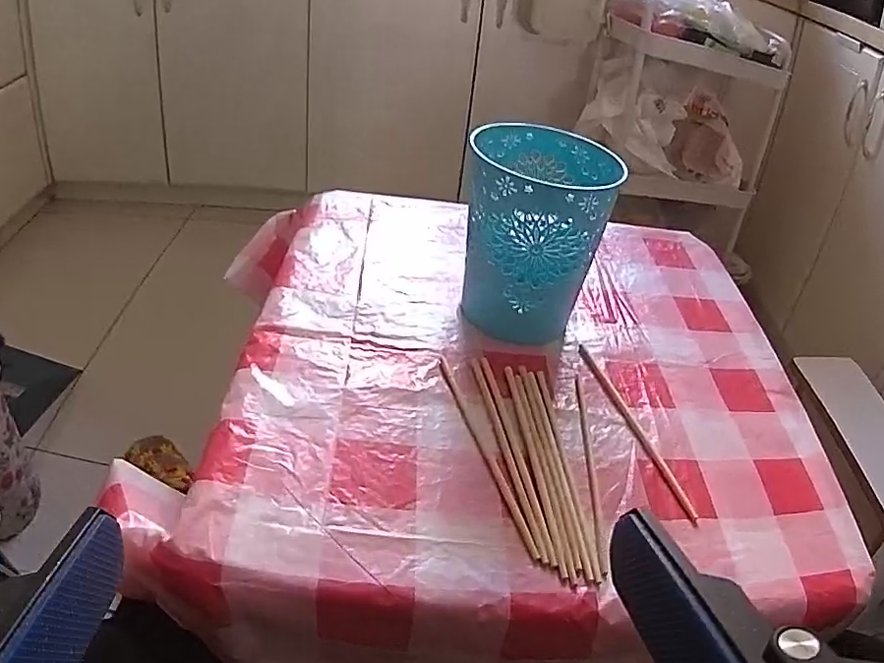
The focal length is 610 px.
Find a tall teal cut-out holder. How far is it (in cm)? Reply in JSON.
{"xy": [545, 185], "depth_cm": 40.9}
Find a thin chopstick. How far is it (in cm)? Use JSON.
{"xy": [589, 358], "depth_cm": 50.3}
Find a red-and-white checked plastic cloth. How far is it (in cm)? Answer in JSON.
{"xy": [343, 540], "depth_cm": 35.0}
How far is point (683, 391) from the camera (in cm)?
47.7
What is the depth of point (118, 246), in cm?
139.9
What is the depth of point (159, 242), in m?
1.418
